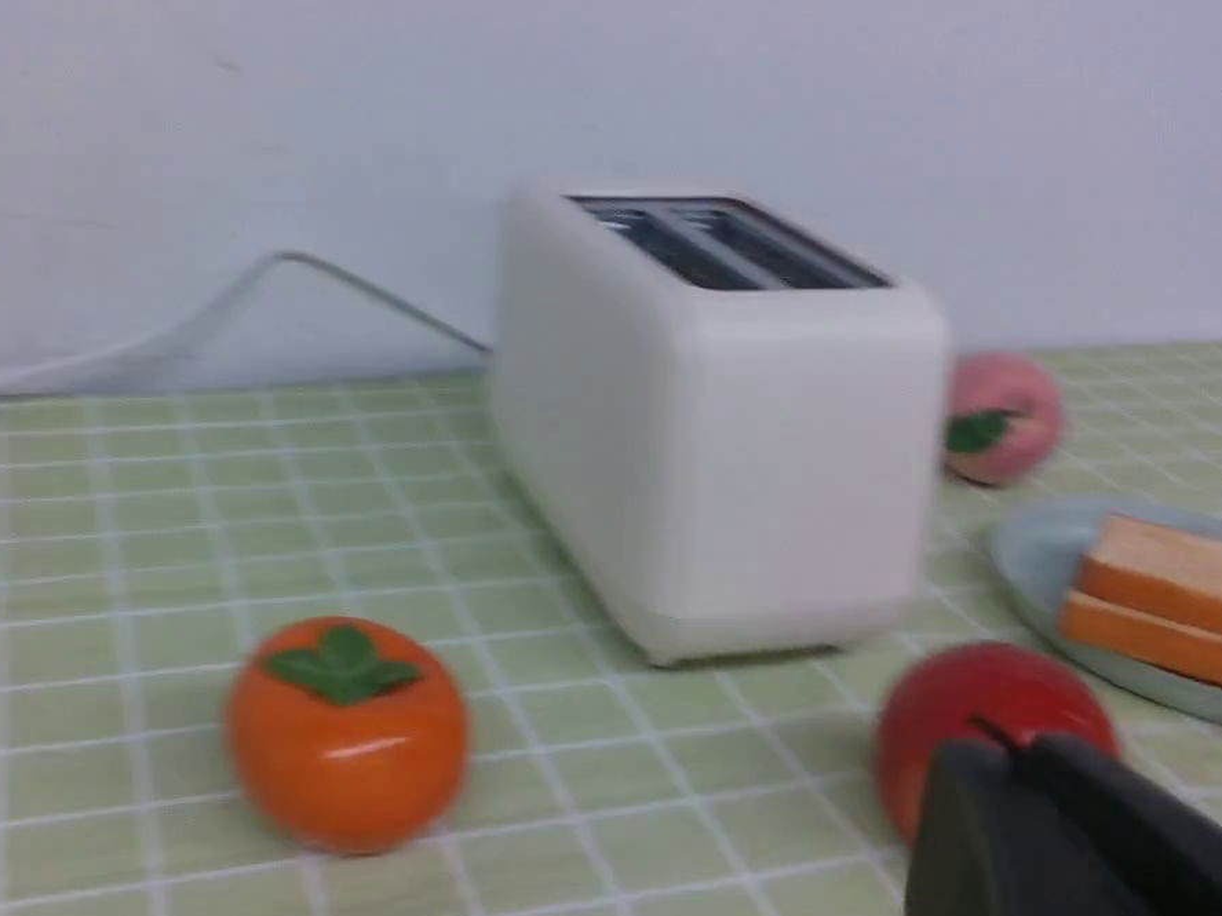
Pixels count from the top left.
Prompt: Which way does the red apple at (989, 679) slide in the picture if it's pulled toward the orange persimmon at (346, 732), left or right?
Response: Left.

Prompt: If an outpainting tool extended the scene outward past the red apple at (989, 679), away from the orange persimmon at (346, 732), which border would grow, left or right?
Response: Right.

